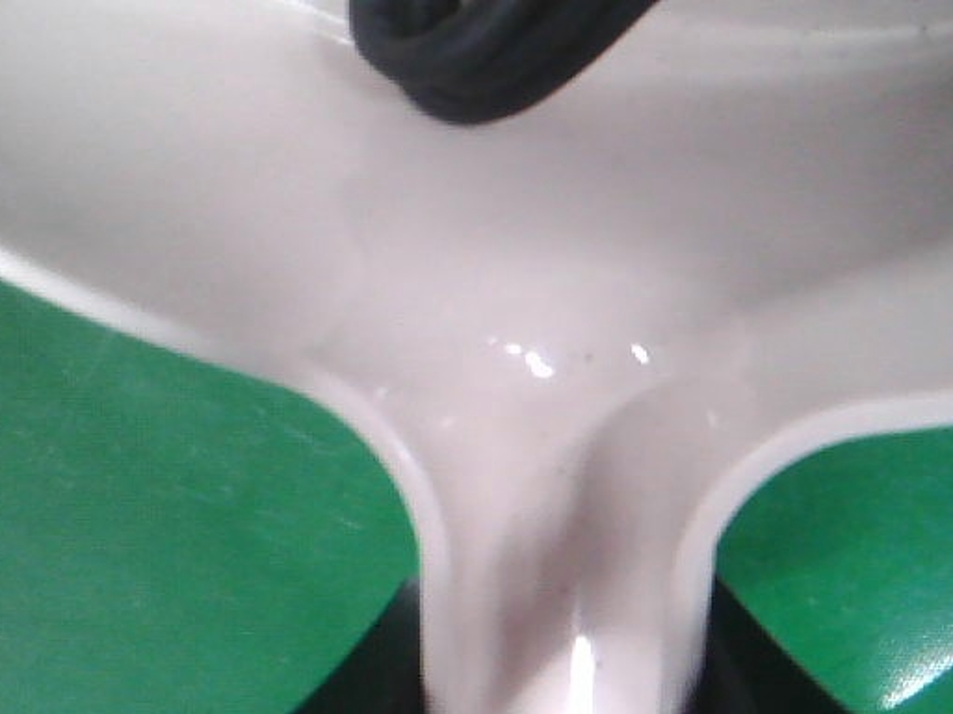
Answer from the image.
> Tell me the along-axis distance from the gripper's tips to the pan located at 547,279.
Around 0.013 meters
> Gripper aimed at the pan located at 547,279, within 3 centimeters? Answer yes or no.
No
